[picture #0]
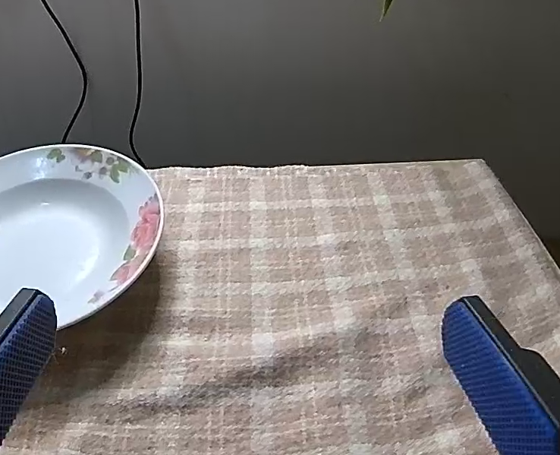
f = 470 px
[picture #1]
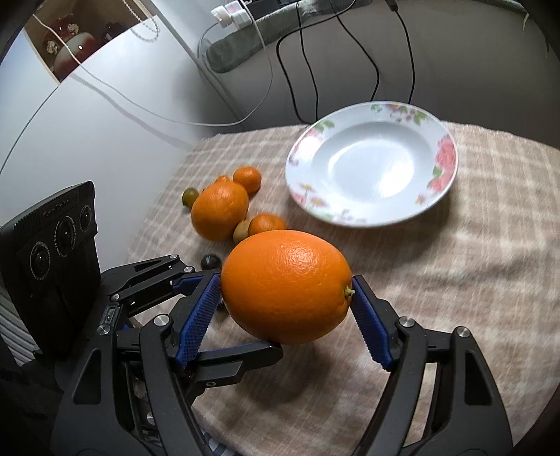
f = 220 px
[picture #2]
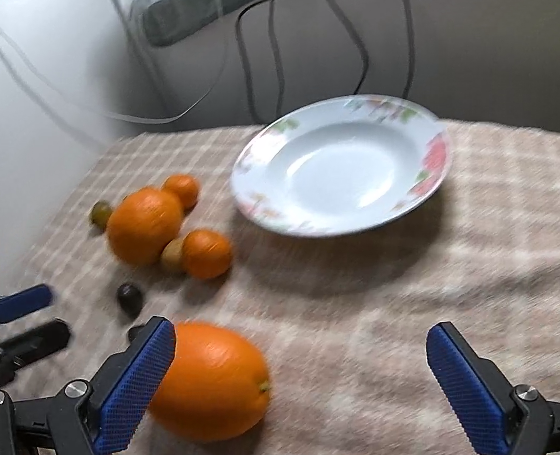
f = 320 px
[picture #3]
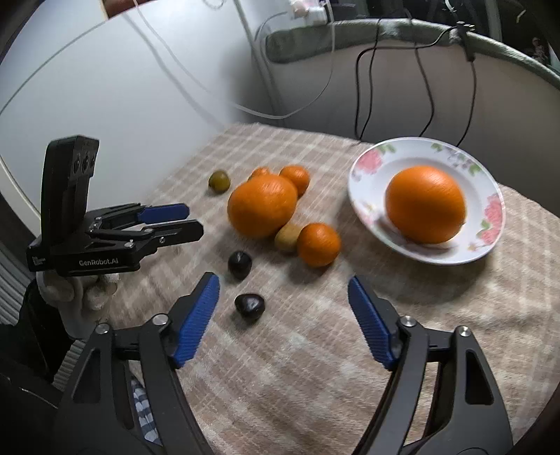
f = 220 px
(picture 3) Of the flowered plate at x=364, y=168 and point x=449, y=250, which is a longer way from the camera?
the flowered plate at x=364, y=168
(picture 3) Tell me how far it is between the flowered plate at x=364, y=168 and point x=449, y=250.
approximately 125 mm
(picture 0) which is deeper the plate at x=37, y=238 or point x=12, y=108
point x=12, y=108
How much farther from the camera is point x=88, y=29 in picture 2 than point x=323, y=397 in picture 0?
193 mm
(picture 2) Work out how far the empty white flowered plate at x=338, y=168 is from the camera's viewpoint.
approximately 274 mm
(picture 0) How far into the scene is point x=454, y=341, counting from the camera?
approximately 109 mm
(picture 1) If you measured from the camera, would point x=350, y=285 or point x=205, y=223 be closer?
point x=350, y=285
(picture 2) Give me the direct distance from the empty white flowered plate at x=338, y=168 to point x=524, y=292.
approximately 180 mm
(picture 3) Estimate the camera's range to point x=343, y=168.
approximately 271 mm
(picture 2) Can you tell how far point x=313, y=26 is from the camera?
approximately 390 mm
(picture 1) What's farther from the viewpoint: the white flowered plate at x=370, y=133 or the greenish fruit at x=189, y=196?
the greenish fruit
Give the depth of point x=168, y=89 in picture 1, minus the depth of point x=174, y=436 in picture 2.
241 mm
